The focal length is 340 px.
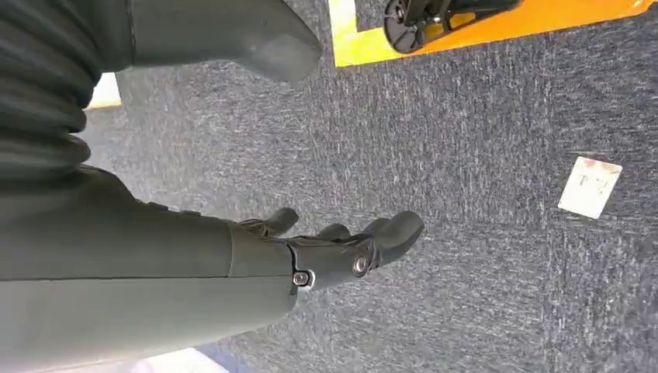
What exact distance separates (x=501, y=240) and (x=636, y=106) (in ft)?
0.719

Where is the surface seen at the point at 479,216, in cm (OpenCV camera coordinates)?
(21.8, 4.0, 48.6)

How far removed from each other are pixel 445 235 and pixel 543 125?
20.1 centimetres

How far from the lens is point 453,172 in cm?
49.7

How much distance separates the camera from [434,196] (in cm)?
51.8

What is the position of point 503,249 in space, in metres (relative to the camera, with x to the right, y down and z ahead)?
(0.248, 0.087, 0.476)

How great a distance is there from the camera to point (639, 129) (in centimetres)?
37.2

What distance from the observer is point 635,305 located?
0.402m

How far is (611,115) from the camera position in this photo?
0.384 m

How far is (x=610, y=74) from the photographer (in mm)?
377

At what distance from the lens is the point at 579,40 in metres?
0.385

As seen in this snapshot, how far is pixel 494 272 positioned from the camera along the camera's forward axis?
1.600 feet

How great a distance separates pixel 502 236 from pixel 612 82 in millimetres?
225

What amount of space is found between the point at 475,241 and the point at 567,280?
0.399 ft

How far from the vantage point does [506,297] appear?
0.484 m

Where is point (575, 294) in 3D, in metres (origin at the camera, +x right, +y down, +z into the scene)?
(0.322, 0.138, 0.435)

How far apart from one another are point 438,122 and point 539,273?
25.2cm

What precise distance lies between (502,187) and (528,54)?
0.568ft
